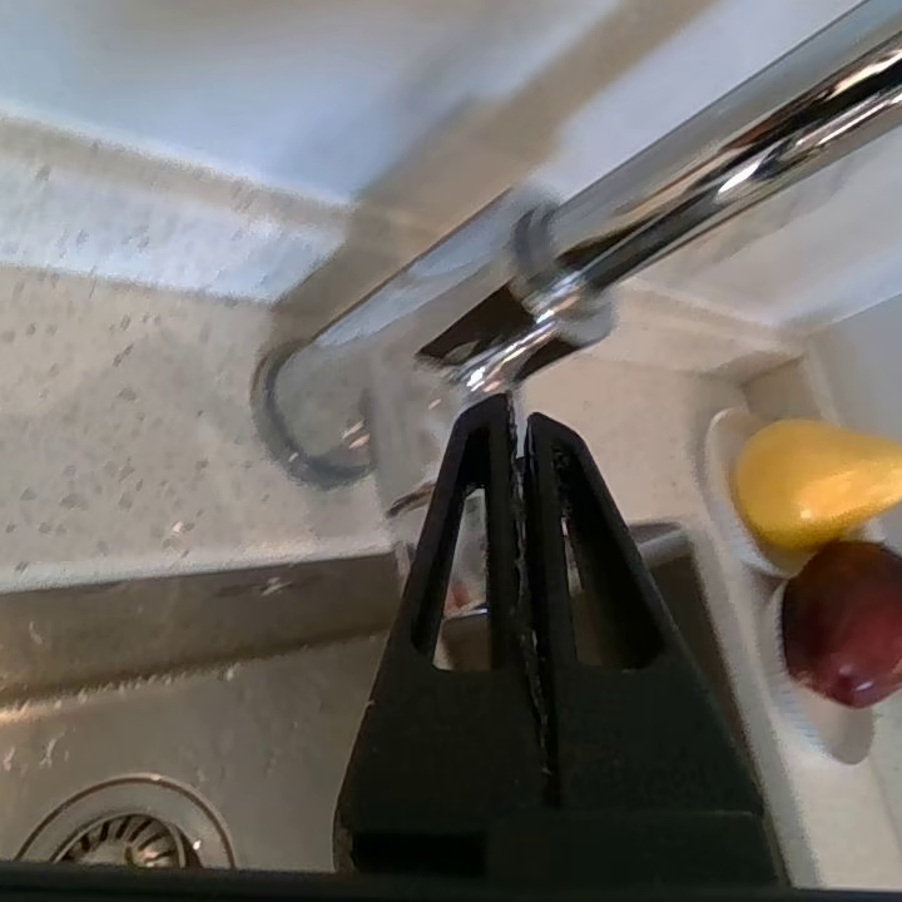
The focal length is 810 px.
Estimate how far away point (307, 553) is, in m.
0.267
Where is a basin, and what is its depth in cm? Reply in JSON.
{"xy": [109, 724], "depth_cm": 41.5}
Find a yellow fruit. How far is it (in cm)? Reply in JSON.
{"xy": [822, 474], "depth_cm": 43.4}
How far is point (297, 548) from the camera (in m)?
0.264
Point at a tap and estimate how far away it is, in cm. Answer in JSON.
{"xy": [494, 305], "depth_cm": 21.4}
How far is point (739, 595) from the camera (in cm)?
44.3
